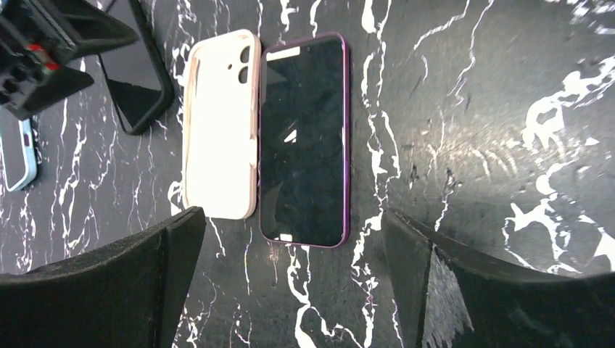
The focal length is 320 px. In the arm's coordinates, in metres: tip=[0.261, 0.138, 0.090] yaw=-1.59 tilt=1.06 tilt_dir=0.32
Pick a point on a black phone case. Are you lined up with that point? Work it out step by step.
Black phone case: at (163, 103)
Going straight down, the gripper lands at: (347, 212)
Error right in the image ≈ -0.184 m
Error up in the image ≈ 0.102 m
Image right, in the arm's axes = (cos(yaw), sin(yaw)) = (cos(-1.59), sin(-1.59)) = (-0.019, -1.000)
Image up, in the arm's axes = (-sin(yaw), cos(yaw)) = (1.000, -0.019)
Move = error right × image right + error up × image up = -0.184 × (-0.019, -1.000) + 0.102 × (1.000, -0.019) = (0.105, 0.182) m
Goal = tip + move = (0.261, 0.138) + (0.105, 0.182) = (0.366, 0.320) m
Length of the move = √(0.105² + 0.182²) = 0.210 m
Lined up (within 0.02 m)? 0.210 ≥ 0.02, so no
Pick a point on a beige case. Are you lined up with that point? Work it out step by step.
Beige case: at (220, 99)
Going straight down, the gripper lands at: (347, 212)
Error right in the image ≈ -0.113 m
Error up in the image ≈ 0.095 m
Image right, in the arm's axes = (cos(yaw), sin(yaw)) = (cos(-1.59), sin(-1.59)) = (-0.019, -1.000)
Image up, in the arm's axes = (-sin(yaw), cos(yaw)) = (1.000, -0.019)
Move = error right × image right + error up × image up = -0.113 × (-0.019, -1.000) + 0.095 × (1.000, -0.019) = (0.097, 0.111) m
Goal = tip + move = (0.261, 0.138) + (0.097, 0.111) = (0.358, 0.249) m
Length of the move = √(0.097² + 0.111²) = 0.147 m
Lined up (within 0.02 m)? 0.147 ≥ 0.02, so no
